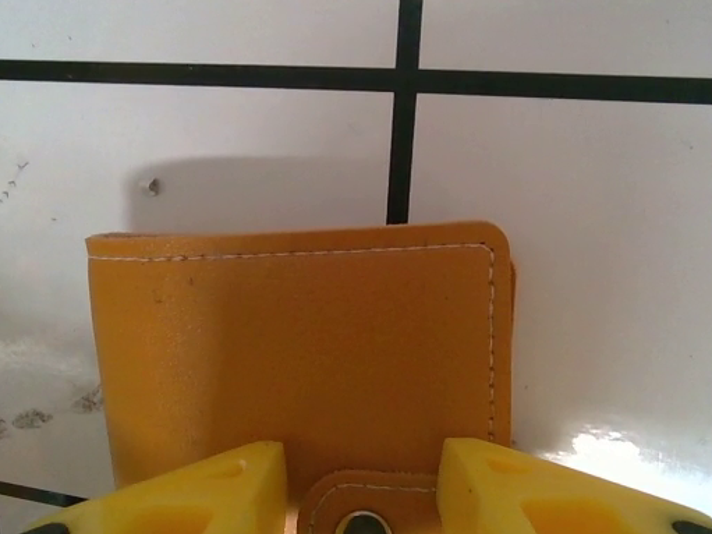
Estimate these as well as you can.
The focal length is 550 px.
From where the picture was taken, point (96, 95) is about 10.7 centimeters away.
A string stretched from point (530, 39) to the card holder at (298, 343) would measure 6.2 centimeters.
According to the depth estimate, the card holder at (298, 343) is 9.1 centimeters from the camera.
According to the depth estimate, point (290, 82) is 9.9 centimeters from the camera.
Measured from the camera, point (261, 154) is 10.3 centimeters away.
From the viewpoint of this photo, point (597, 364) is 10.0 centimeters away.
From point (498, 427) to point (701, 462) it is 4.2 centimeters.
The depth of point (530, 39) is 8.9 centimeters.
